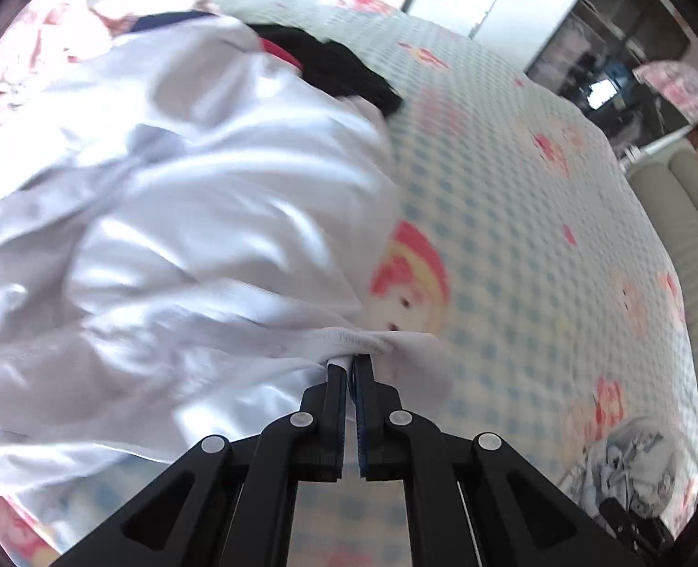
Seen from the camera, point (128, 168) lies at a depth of 11.7 centimetres.
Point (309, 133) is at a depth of 16.6 centimetres.
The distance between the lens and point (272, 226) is 13.6 centimetres.
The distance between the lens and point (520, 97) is 55.8 centimetres.
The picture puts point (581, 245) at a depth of 35.3 centimetres.
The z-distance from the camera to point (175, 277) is 11.4 centimetres.
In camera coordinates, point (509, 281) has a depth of 25.1 centimetres.
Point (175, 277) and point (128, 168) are 7.8 centimetres apart.
